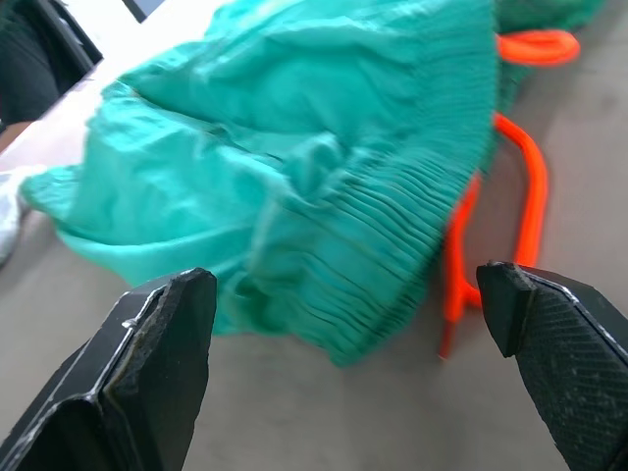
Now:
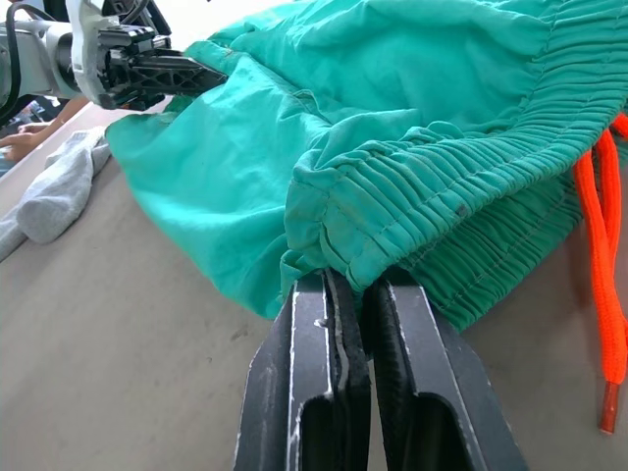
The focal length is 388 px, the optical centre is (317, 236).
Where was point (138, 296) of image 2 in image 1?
[58, 335]
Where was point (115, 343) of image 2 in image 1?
[33, 385]
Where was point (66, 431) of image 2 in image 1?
out of view
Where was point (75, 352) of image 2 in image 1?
out of view
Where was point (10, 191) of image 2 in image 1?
out of view
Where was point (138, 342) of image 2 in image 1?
hidden
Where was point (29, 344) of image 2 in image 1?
out of view
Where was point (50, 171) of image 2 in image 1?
out of view
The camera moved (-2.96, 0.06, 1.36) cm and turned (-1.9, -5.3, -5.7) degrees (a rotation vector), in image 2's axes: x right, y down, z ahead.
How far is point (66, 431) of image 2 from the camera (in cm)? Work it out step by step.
Same point in image 1: out of view, so can't triangulate
Estimated depth ≈ 17.5 cm
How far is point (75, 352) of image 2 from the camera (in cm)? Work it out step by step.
Same point in image 1: out of view, so can't triangulate
Estimated depth ≈ 20.9 cm
